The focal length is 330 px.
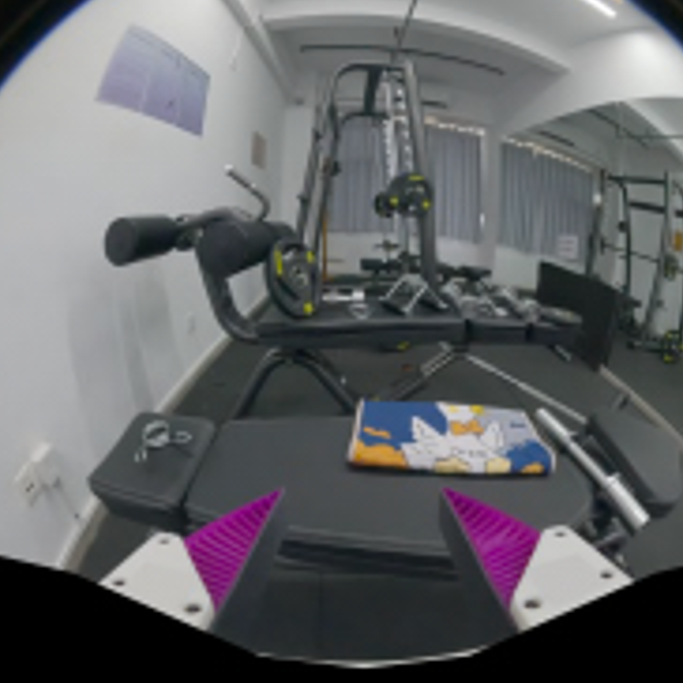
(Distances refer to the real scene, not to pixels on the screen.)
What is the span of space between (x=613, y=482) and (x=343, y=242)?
4.800m

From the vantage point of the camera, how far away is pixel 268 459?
52.3 centimetres

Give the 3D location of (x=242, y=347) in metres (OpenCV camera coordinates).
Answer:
(-0.751, 0.032, 2.406)

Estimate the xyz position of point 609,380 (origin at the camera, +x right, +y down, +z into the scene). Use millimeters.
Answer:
(2064, 254, 1892)

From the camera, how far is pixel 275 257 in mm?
940

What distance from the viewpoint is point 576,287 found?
7.715ft

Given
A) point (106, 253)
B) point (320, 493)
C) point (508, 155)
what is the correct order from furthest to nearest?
point (508, 155), point (106, 253), point (320, 493)

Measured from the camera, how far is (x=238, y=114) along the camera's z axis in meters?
2.005

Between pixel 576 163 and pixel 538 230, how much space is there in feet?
5.544

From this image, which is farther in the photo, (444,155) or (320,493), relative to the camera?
(444,155)

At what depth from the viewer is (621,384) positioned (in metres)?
1.773

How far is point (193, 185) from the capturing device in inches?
63.57

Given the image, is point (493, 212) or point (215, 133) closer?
point (215, 133)

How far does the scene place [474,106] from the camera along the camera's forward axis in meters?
3.520

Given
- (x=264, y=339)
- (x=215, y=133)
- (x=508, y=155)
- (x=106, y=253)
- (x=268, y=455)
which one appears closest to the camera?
(x=268, y=455)

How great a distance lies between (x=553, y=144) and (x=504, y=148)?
0.878 meters

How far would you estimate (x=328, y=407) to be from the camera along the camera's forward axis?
1654mm

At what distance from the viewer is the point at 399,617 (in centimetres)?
62.1

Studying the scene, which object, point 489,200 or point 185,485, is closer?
point 185,485

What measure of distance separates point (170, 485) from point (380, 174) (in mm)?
4885

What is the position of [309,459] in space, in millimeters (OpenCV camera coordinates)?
(-56, 197, 526)

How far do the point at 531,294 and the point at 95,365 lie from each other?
5.514 meters

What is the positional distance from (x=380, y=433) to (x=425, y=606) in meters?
0.570
